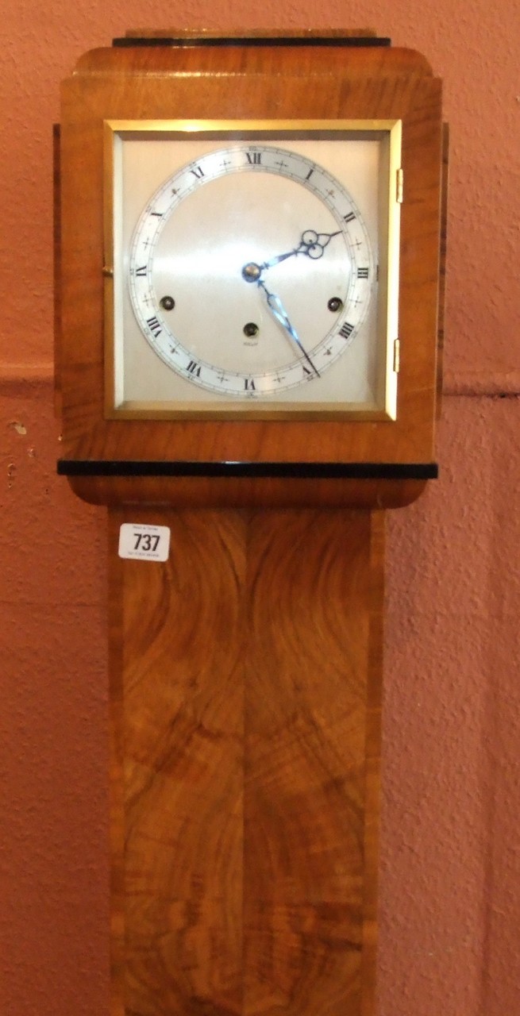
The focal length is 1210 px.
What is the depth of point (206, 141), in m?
0.924
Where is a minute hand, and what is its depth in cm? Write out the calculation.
Position in the image: (284, 320)
Opposite edges: (259, 279), (319, 376)
Size in pixels = √((319 − 259)² + (376 − 279)²) = 114 px
True size ≈ 8.9 cm
Depth = focal length × true size ÷ size in pixels = 1210 × 8.9 ÷ 114 = 94.5 cm
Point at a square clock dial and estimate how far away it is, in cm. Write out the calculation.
Position in the image: (252, 268)
Opposite edges: (199, 417), (305, 122)
Size in pixels = √((305 − 199)² + (417 − 122)²) = 313 px
True size ≈ 24.2 cm
Depth = focal length × true size ÷ size in pixels = 1210 × 24.2 ÷ 313 = 93.6 cm
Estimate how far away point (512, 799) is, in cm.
121.8
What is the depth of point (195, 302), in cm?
94.4
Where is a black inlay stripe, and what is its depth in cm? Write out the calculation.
Position in the image: (250, 471)
Opposite edges: (58, 467), (436, 471)
Size in pixels = √((436 − 58)² + (471 − 467)²) = 378 px
True size ≈ 28.9 cm
Depth = focal length × true size ÷ size in pixels = 1210 × 28.9 ÷ 378 = 92.5 cm
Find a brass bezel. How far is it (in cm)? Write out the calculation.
Position in the image: (385, 269)
Opposite edges: (261, 420), (269, 121)
Size in pixels = √((269 − 261)² + (420 − 121)²) = 299 px
True size ≈ 22.7 cm
Depth = focal length × true size ÷ size in pixels = 1210 × 22.7 ÷ 299 = 91.9 cm
